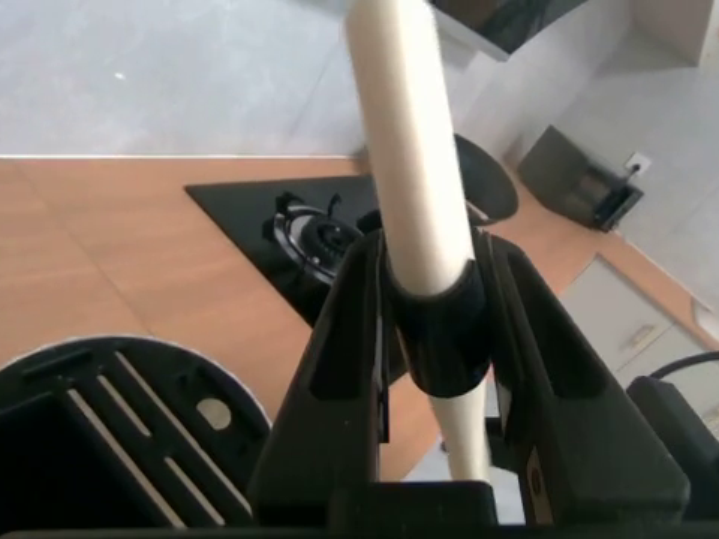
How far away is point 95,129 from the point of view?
58.6 centimetres

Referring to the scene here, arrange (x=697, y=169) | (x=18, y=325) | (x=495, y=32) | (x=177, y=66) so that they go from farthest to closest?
1. (x=697, y=169)
2. (x=495, y=32)
3. (x=177, y=66)
4. (x=18, y=325)

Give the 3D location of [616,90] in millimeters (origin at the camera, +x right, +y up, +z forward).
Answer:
(796, 557, 1435)

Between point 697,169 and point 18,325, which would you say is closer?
point 18,325

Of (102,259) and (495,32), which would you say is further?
(495,32)

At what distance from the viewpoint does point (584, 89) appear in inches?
58.71

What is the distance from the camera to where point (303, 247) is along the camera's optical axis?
655 mm

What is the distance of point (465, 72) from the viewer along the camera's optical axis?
104.7 centimetres

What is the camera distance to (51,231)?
50.3cm

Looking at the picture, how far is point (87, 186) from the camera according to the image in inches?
22.41

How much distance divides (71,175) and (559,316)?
614mm

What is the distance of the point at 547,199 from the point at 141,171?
44.68 inches

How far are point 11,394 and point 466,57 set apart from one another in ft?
3.344

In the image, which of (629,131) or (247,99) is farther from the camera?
(629,131)

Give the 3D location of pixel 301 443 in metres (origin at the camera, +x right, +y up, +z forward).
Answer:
(-0.008, -0.025, 0.070)

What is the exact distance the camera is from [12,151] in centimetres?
55.2

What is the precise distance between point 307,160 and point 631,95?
3.668 feet

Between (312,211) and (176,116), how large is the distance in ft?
0.706

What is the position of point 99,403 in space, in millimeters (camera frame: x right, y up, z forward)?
(-119, -61, 229)

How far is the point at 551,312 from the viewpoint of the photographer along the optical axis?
0.087 metres

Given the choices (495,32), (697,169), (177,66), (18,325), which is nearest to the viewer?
(18,325)

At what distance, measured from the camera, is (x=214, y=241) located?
1.985ft

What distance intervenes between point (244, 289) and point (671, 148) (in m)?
1.369
